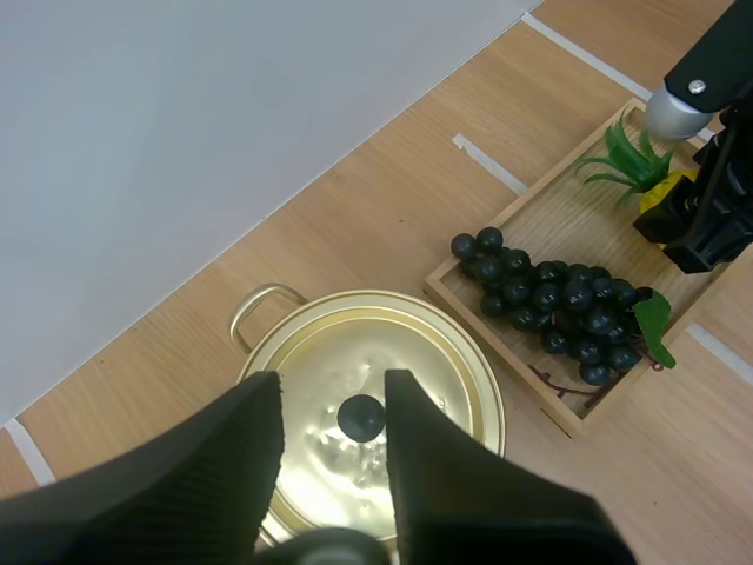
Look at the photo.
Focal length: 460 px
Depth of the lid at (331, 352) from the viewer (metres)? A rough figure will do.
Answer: 0.30 metres.
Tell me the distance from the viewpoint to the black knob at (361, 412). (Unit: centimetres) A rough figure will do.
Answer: 26 centimetres.
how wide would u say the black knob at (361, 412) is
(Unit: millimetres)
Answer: 25 millimetres.
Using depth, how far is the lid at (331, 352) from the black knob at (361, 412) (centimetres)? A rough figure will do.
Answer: 6 centimetres.
